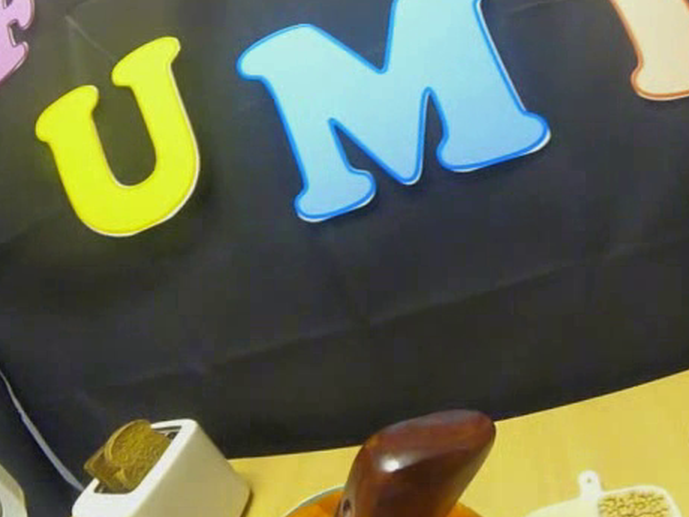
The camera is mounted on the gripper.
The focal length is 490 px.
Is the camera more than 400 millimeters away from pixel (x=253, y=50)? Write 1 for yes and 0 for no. 1
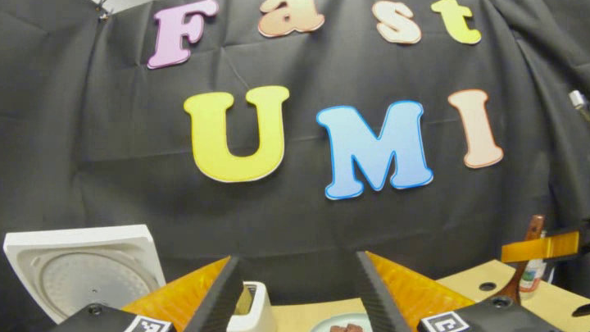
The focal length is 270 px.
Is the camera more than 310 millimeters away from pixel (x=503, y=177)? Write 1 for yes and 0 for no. 1
